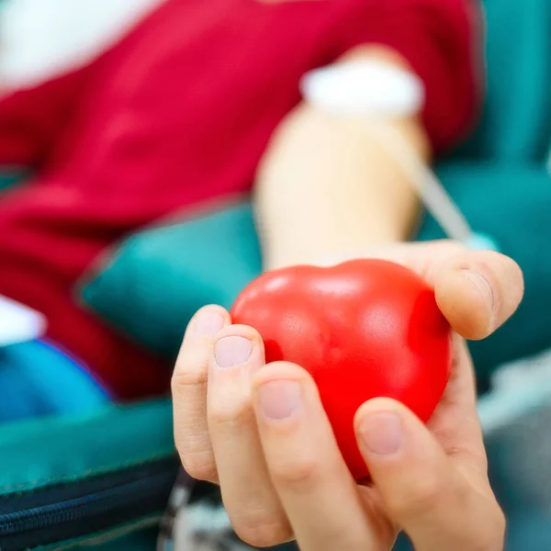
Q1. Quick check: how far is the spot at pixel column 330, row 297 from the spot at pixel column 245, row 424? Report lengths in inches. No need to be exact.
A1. 2 inches.

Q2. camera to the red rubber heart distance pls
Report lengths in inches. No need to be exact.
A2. 10 inches.

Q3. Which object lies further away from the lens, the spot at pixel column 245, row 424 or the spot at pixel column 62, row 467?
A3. The spot at pixel column 62, row 467.

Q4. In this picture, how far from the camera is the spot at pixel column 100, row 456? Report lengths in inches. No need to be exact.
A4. 12 inches.

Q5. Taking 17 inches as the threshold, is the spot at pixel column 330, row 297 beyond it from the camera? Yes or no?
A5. No.

